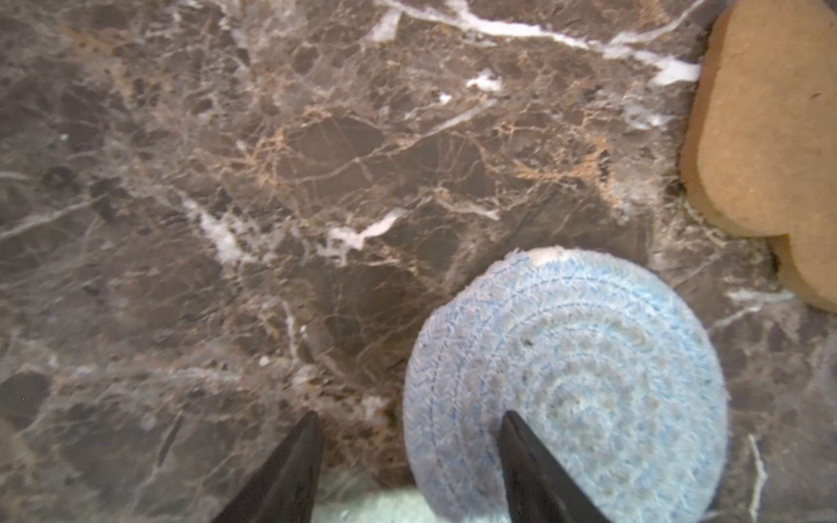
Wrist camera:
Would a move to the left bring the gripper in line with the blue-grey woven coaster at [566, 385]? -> No.
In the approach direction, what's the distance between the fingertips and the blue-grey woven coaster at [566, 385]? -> About 0.007 m along the axis.
